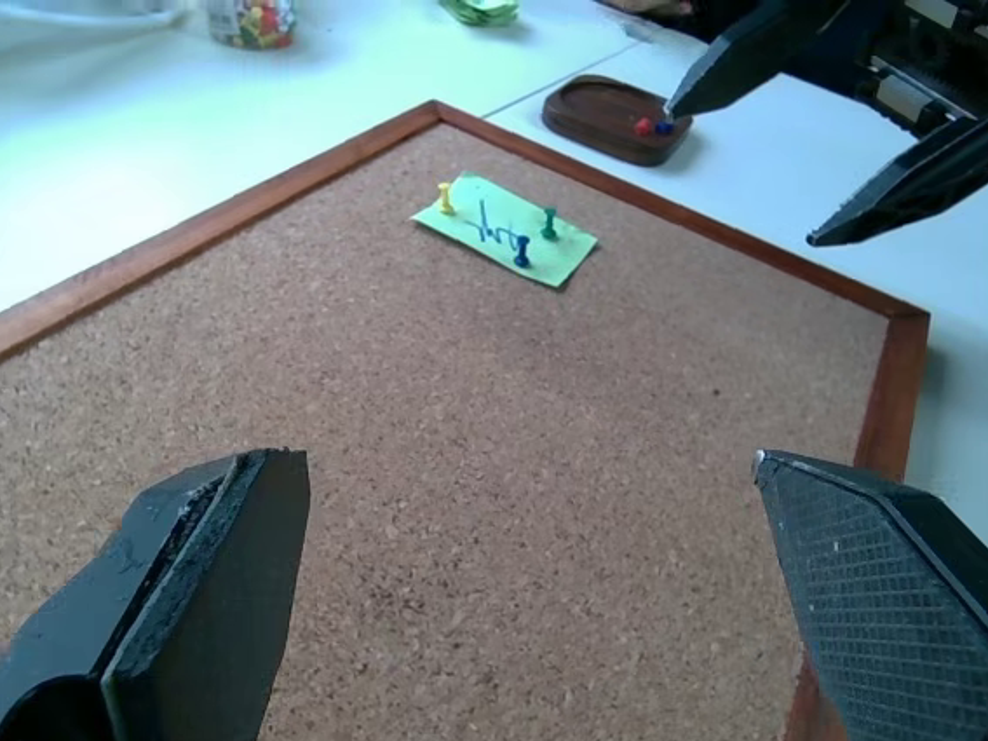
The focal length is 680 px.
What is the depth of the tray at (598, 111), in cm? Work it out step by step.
Actual size ≈ 8.7 cm
Endpoints: (552, 94), (681, 144)
Size in pixels = sqrt((681 - 552)^2 + (144 - 94)^2) = 138 px
Depth = focal length * actual size / size in pixels = 680 * 8.7 / 138 = 42.9 cm
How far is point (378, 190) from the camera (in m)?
0.338
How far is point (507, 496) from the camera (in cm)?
22.1
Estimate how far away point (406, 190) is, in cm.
34.3
